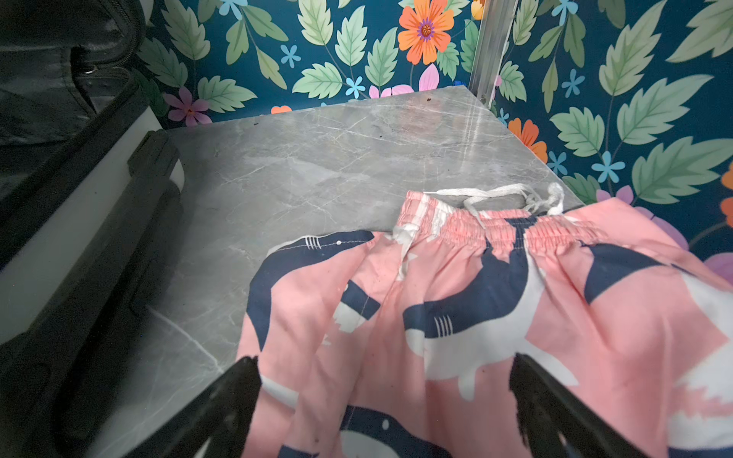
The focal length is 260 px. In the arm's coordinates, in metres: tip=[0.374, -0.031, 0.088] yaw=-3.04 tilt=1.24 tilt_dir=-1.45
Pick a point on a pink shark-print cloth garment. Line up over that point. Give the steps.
Pink shark-print cloth garment: pixel (388, 328)
Where the gripper would land: (386, 405)
Offset right in the image ≈ 0.002 m
Offset up in the image ≈ 0.035 m
Image right, in the arm's axes = (cos(yaw), sin(yaw)) = (cos(-3.04), sin(-3.04)) = (-0.995, -0.101)
Image up, in the arm's axes = (-sin(yaw), cos(yaw)) = (0.101, -0.995)
Move = offset right × image right + offset up × image up = 0.002 × (-0.995, -0.101) + 0.035 × (0.101, -0.995) = (0.002, -0.035) m
New position = tip + move = (0.374, -0.031) + (0.002, -0.035) = (0.376, -0.066) m
Distance to move = √(0.002² + (-0.035)²) = 0.035 m
Lined up to begin with (within 0.02 m)? 0.035 ≥ 0.02, so no
